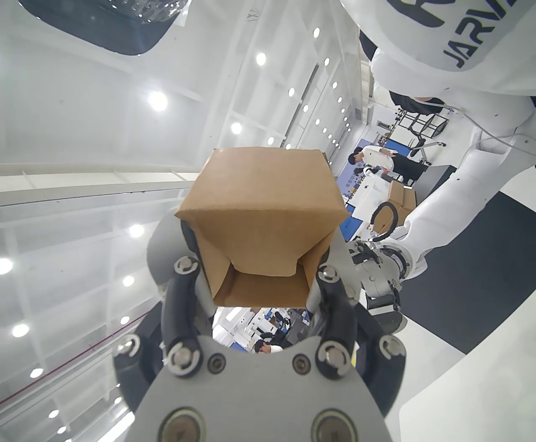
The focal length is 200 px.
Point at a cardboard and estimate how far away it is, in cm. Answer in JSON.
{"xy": [263, 212], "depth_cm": 9.1}
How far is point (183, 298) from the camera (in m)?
0.07
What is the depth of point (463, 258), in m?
0.85
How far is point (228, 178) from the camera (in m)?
0.11
